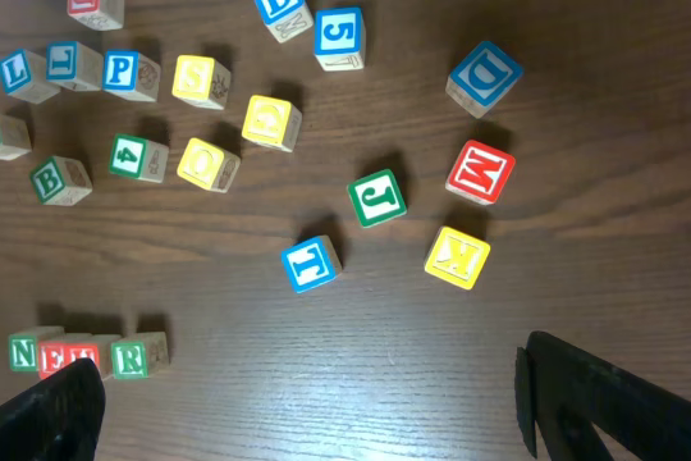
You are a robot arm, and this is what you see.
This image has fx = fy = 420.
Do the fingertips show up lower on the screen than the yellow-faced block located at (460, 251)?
Yes.
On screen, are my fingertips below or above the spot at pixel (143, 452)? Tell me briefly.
In the picture, the fingertips are above the spot at pixel (143, 452).
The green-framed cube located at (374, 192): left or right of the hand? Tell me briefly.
Right for the green-framed cube located at (374, 192).
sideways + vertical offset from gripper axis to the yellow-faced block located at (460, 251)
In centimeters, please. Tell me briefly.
Shift 9.7 centimeters to the right and 4.5 centimeters down.
